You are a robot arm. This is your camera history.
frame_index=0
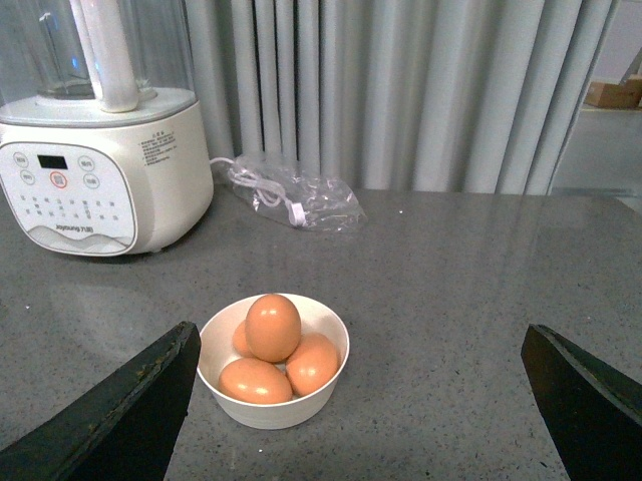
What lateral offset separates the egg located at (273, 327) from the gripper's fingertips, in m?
0.044 m left or so.
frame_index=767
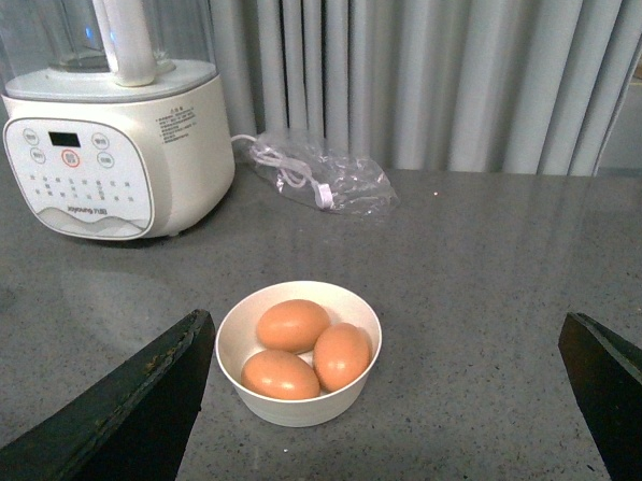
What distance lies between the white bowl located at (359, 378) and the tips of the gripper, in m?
Approximately 0.202 m.
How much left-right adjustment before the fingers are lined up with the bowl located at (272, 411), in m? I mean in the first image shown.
Best guess: 0.042 m left.
